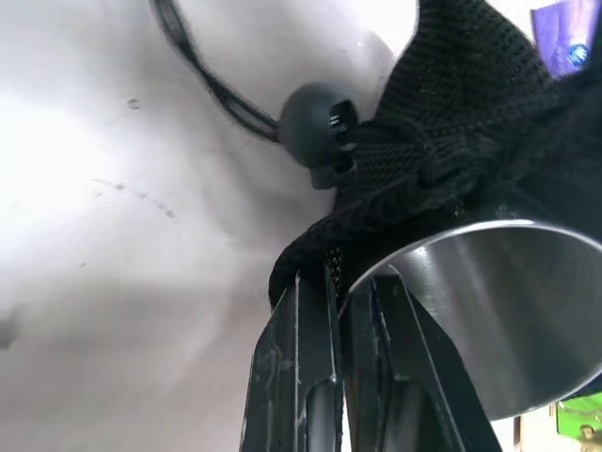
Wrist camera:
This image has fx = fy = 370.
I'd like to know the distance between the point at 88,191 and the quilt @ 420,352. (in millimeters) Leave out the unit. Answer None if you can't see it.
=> None
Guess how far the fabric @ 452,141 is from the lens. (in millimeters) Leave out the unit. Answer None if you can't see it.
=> 72
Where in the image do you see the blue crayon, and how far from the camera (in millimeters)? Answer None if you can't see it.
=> None
